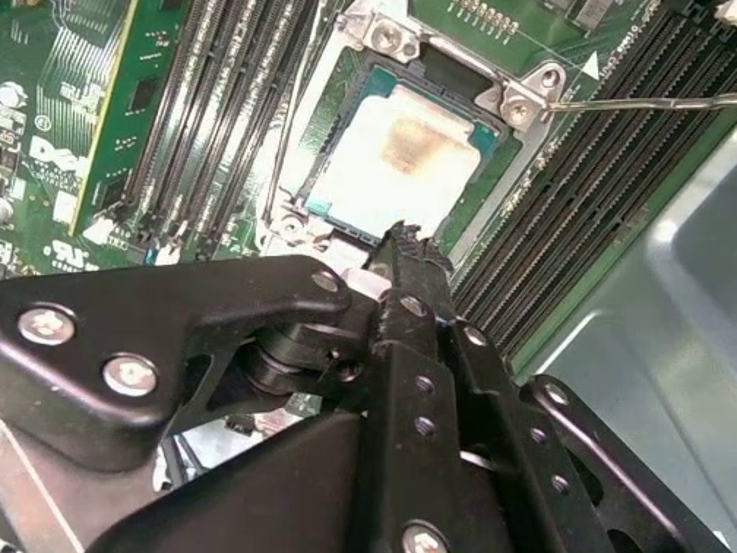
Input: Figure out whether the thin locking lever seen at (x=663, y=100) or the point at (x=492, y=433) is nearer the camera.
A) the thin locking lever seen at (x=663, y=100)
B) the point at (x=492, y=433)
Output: B) the point at (x=492, y=433)
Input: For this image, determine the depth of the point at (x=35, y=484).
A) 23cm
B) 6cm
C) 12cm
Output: B) 6cm
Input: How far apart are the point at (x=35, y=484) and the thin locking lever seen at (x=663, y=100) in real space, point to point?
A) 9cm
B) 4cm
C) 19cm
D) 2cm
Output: C) 19cm
